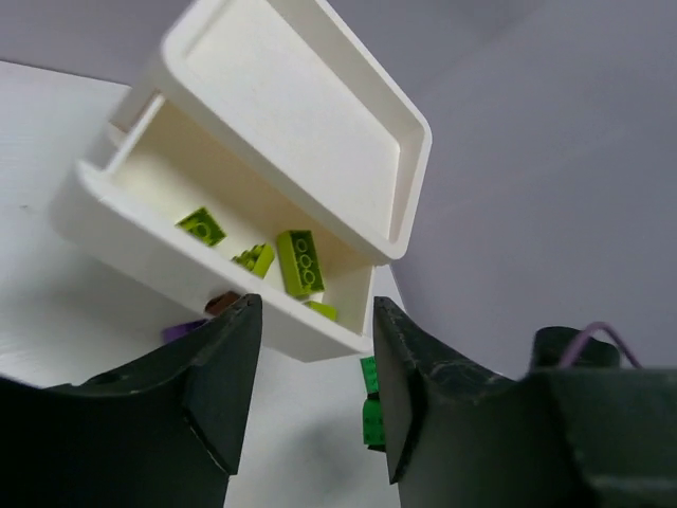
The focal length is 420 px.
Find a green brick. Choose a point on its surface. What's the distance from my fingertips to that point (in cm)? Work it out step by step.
Where the fingertips would meet: at (315, 304), depth ≈ 14.9 cm
Green brick: at (201, 224), depth ≈ 33.4 cm
Forward = object depth - fingertip depth = 33.4 - 14.9 = 18.5 cm
Right of the fingertips ≈ -9.9 cm
Down from the fingertips ≈ -4.3 cm
Total distance = √(forward² + right² + down²) = √(18.5² + (-9.9)² + (-4.3)²) = 21.4 cm
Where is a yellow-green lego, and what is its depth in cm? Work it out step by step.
Position in the image: (299, 261)
Opposite edges: (292, 230), (306, 294)
Apparent size = √((306 - 292)² + (294 - 230)²) = 66 px
Physical size ≈ 6.5 cm
Distance = focal length · physical size / apparent size = 420 · 6.5 / 66 = 41.4 cm
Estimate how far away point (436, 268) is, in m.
0.843
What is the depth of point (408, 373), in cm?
8.0
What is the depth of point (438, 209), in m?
0.823
